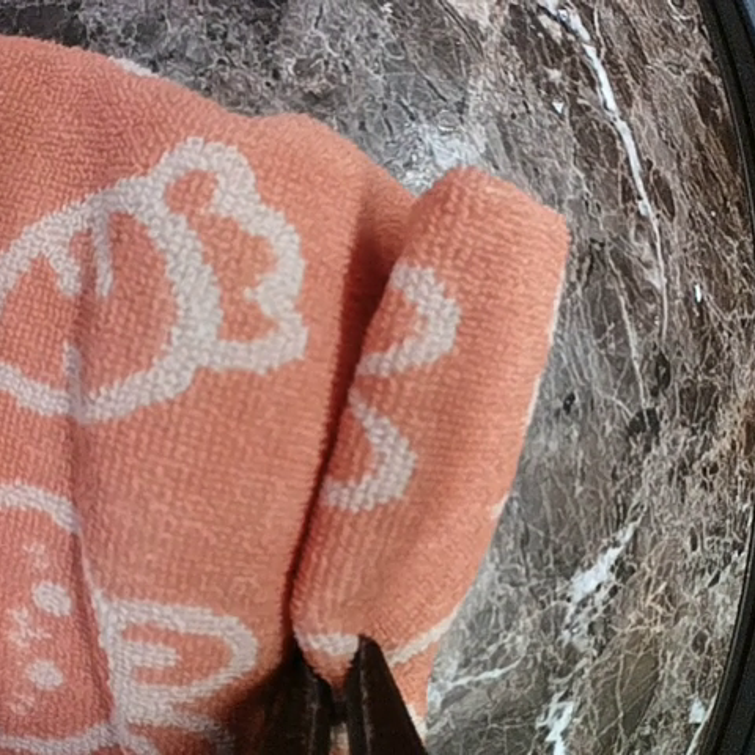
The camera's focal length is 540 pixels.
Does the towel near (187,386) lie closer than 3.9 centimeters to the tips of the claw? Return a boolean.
False
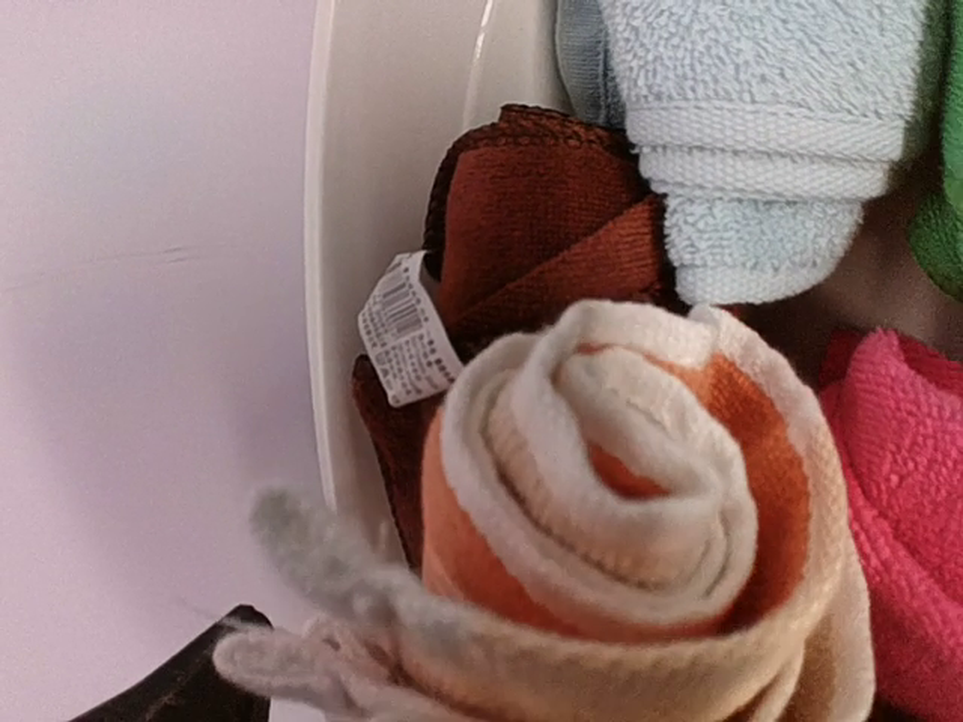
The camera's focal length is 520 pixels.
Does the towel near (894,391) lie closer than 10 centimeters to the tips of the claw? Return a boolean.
True
